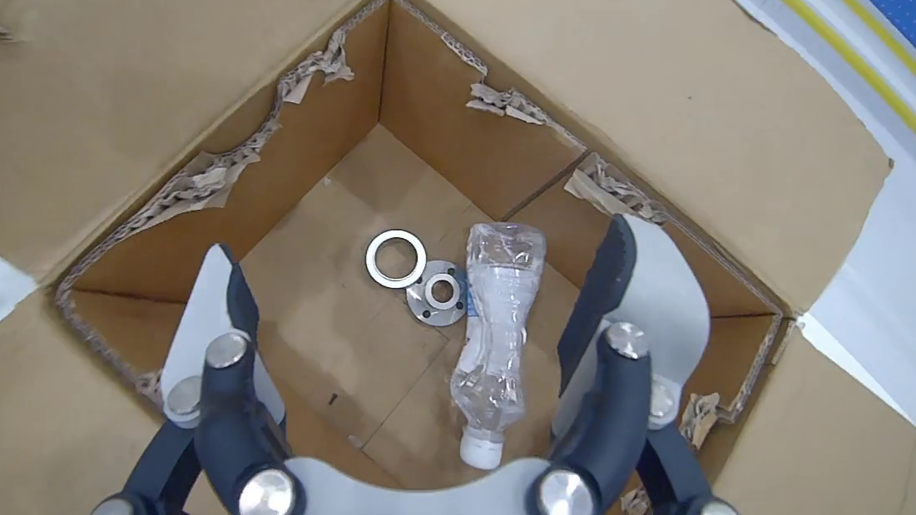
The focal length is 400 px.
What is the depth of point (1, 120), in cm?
14.9
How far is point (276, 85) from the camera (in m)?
0.213
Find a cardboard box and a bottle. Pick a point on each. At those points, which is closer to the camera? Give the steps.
Cardboard box: pixel (208, 63), depth: about 18.7 cm
Bottle: pixel (503, 255), depth: about 32.0 cm
Comparison: 18.7 < 32.0
Closer: cardboard box
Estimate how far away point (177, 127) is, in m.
0.188
